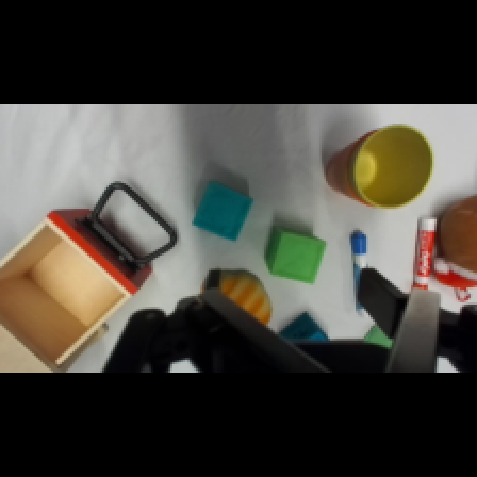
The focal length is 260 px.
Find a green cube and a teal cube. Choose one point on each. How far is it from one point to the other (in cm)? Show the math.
Green cube: at (292, 256), depth ≈ 32.4 cm
Teal cube: at (222, 211), depth ≈ 30.5 cm
Gap in the image plane ≈ 10.2 cm
Depth gap = 32.4 − 30.5 = 1.9 cm
Total distance = √(gap in the image plane² + depth gap²) = √(10.2² + 1.9²) = 10.4 cm
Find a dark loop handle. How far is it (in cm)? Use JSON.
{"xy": [124, 254], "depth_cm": 31.3}
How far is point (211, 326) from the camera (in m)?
0.095
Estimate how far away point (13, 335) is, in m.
0.266
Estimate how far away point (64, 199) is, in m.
0.339
